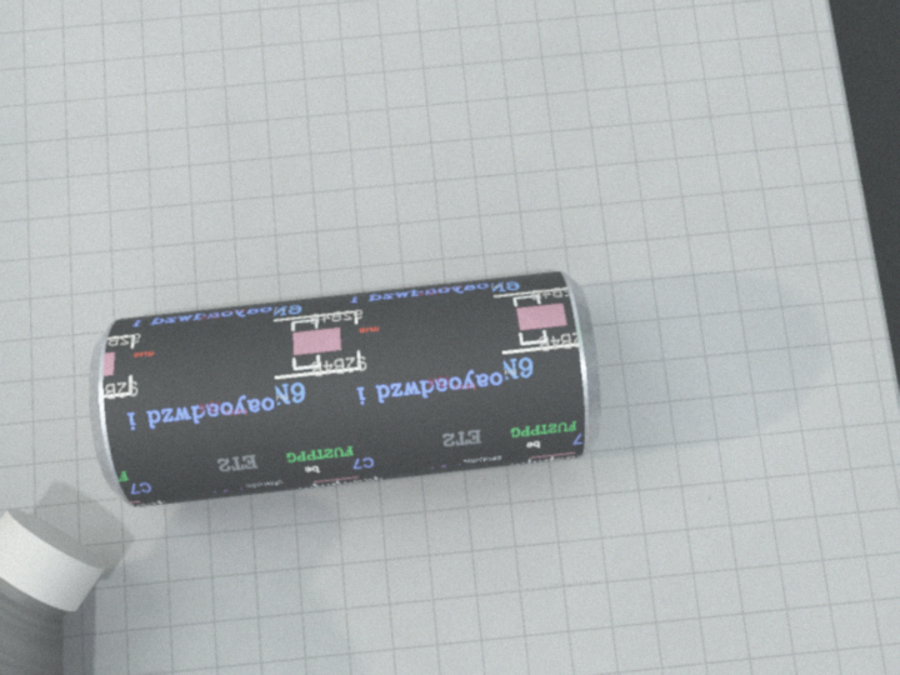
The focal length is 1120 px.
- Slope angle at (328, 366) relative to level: 3°
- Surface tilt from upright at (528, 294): 51°
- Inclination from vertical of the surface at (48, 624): 19°
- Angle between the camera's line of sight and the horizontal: 78°
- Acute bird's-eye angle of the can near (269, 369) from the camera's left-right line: 6°
